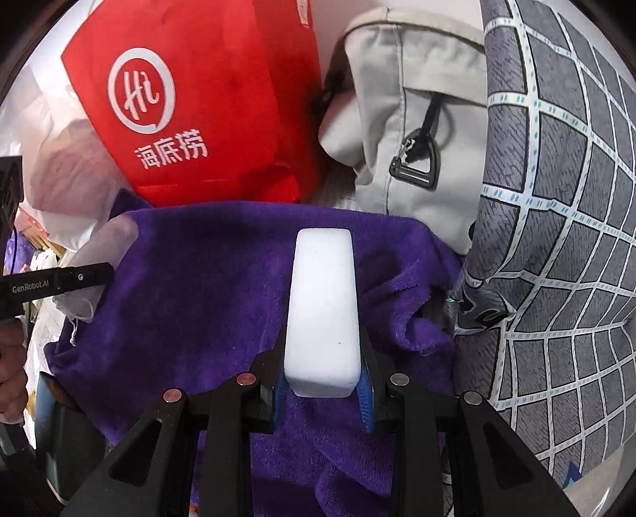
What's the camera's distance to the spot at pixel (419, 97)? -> 0.114 meters
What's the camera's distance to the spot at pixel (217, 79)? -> 0.111 meters
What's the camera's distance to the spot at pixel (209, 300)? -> 0.178 meters
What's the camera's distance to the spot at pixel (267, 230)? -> 0.188 meters
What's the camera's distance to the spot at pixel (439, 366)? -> 0.108 meters
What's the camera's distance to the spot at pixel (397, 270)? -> 0.145 meters
